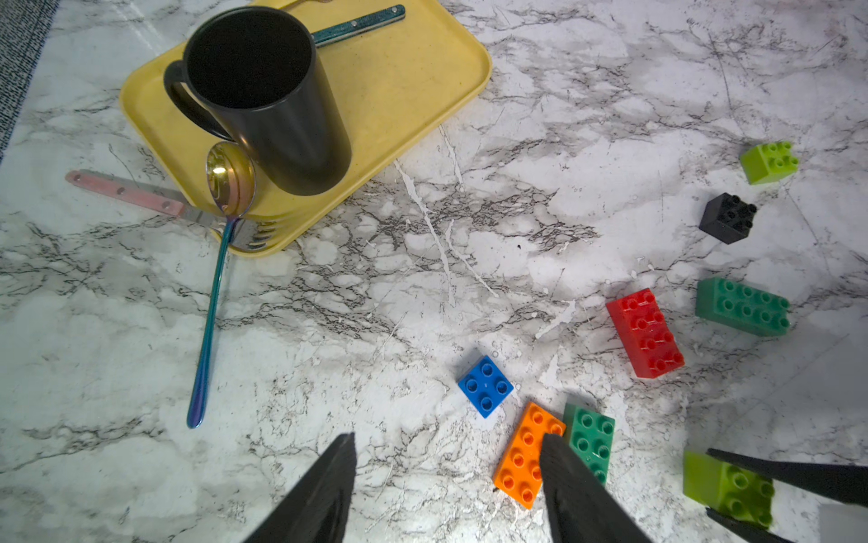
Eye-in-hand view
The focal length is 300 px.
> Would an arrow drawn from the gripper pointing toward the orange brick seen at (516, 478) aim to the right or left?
right
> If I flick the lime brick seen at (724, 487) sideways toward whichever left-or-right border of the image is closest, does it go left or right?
right
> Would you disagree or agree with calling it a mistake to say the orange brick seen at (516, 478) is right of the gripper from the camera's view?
disagree
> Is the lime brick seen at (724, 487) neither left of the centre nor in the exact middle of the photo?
yes
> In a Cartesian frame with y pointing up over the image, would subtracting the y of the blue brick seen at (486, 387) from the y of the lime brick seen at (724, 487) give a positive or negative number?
negative
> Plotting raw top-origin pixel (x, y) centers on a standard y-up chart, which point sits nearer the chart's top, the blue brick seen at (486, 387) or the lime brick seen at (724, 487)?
the lime brick
